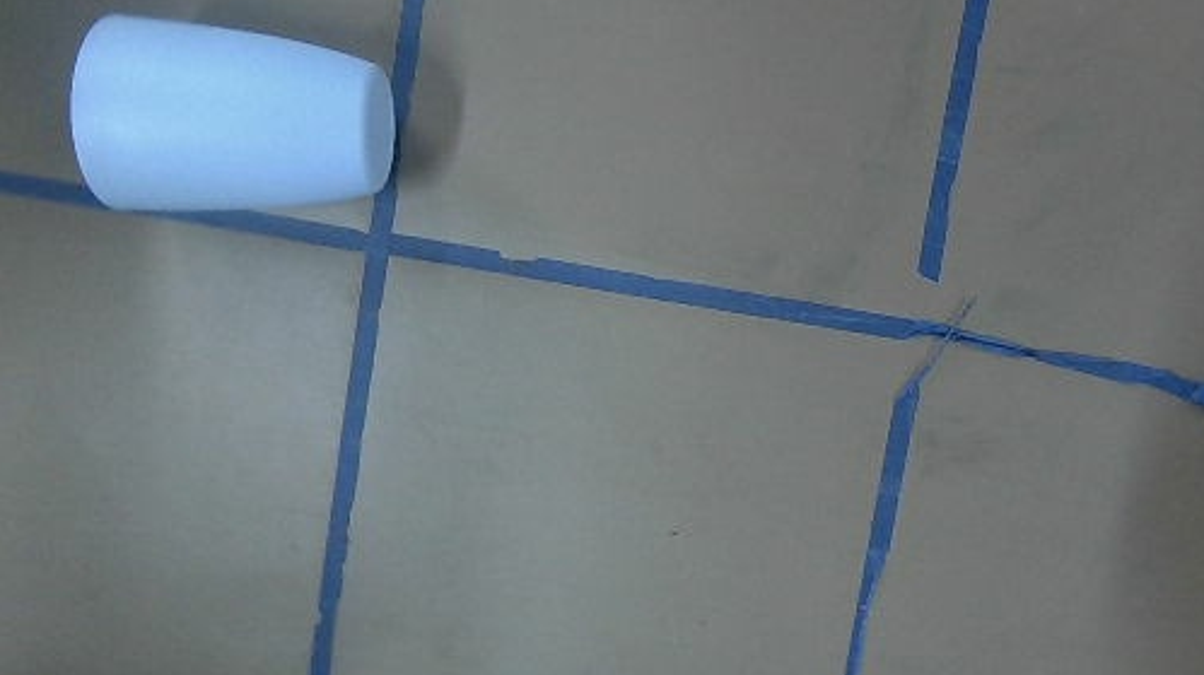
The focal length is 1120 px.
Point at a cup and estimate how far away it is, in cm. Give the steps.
Location: (196, 116)
Opposite edges: (232, 30), (232, 208)
Size in the image = 208 − 30 = 178 px
True size ≈ 7.1 cm
Distance from the camera = focal length × true size ÷ size in the image = 1120 × 7.1 ÷ 178 = 44.7 cm
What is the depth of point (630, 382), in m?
0.503
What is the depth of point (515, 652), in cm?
51.6
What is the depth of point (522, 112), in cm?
49.3
